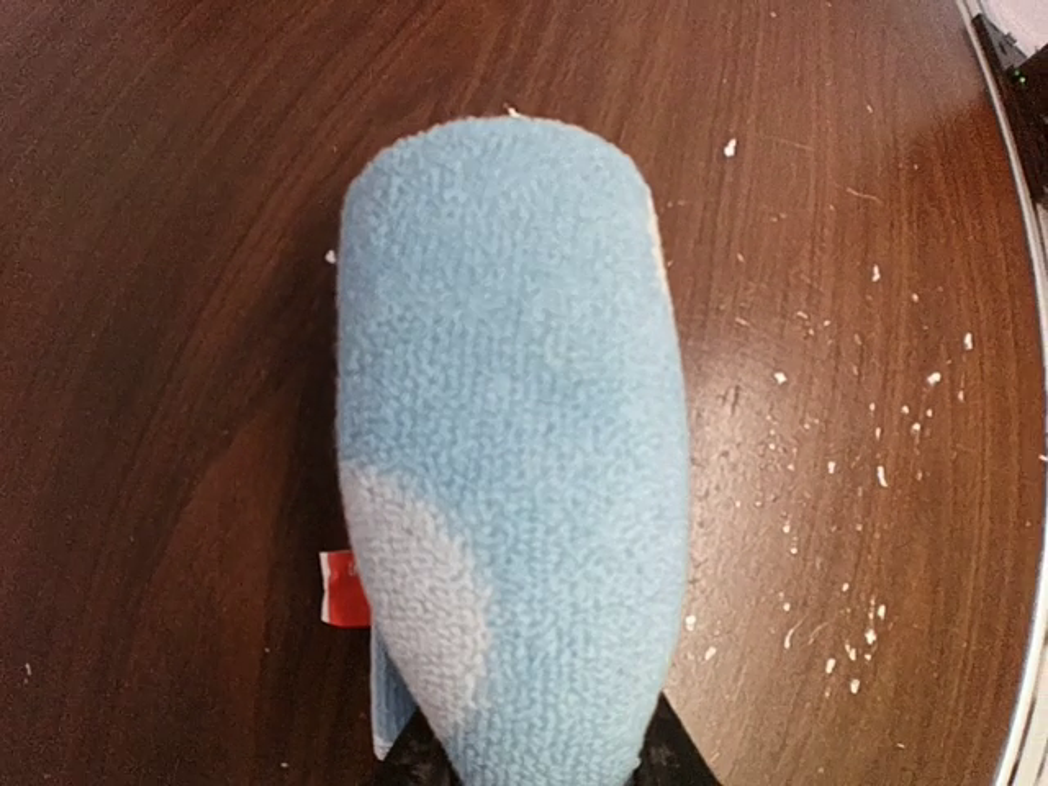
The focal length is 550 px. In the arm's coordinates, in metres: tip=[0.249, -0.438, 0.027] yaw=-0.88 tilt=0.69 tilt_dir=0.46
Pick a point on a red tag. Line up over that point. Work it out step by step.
Red tag: at (344, 609)
Spot straight below the gripper: (544, 695)
Gap right in the picture ≈ -0.040 m
Gap up in the picture ≈ 0.013 m
Picture right, in the arm's axes = (cos(yaw), sin(yaw)) = (cos(-0.88), sin(-0.88)) = (0.637, -0.771)
Picture up, in the arm's axes = (-sin(yaw), cos(yaw)) = (0.771, 0.637)
Move = gap right × picture right + gap up × picture up = -0.040 × (0.637, -0.771) + 0.013 × (0.771, 0.637) = (-0.015, 0.039) m
Goal = tip + move = (0.249, -0.438) + (-0.015, 0.039) = (0.234, -0.399) m
Distance to move = √((-0.015)² + 0.039²) = 0.042 m
Lined up before moving (within 0.02 m)? 0.042 ≥ 0.02, so no
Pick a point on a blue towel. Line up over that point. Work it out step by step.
Blue towel: at (514, 421)
Spot straight below the gripper: (544, 695)
Gap right in the picture ≈ -0.011 m
Gap up in the picture ≈ 0.043 m
Picture right, in the arm's axes = (cos(yaw), sin(yaw)) = (cos(-0.88), sin(-0.88)) = (0.637, -0.771)
Picture up, in the arm's axes = (-sin(yaw), cos(yaw)) = (0.771, 0.637)
Move = gap right × picture right + gap up × picture up = -0.011 × (0.637, -0.771) + 0.043 × (0.771, 0.637) = (0.026, 0.036) m
Goal = tip + move = (0.249, -0.438) + (0.026, 0.036) = (0.275, -0.402) m
Distance to move = √(0.026² + 0.036²) = 0.044 m
Lined up before moving (within 0.02 m)? 0.044 ≥ 0.02, so no
